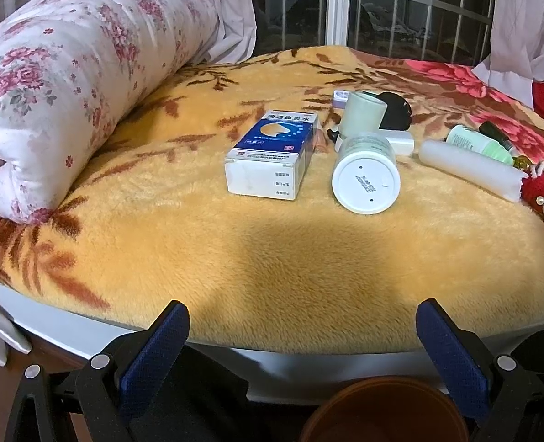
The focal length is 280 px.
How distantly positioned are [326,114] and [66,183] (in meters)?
0.323

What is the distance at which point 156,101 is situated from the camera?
16.38 inches

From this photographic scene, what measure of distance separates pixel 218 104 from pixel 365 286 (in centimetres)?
33.8

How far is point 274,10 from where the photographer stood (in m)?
0.664

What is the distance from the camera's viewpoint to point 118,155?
28.5 centimetres

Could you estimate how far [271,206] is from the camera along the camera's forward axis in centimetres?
19.8

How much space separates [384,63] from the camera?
578 mm

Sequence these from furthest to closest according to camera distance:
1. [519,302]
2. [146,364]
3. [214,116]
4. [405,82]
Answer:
[405,82] → [214,116] → [519,302] → [146,364]

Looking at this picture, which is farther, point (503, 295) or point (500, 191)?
point (500, 191)

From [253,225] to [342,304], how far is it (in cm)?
7.6

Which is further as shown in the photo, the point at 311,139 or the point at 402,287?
the point at 311,139

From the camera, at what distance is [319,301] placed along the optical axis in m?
0.154

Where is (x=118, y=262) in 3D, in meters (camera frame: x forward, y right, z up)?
(0.168, -0.105, -0.027)

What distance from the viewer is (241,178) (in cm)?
19.7

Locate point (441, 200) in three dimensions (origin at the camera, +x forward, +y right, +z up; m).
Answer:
(0.191, 0.132, 0.017)

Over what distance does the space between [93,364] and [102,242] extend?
0.435 ft

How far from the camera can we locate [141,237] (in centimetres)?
17.7
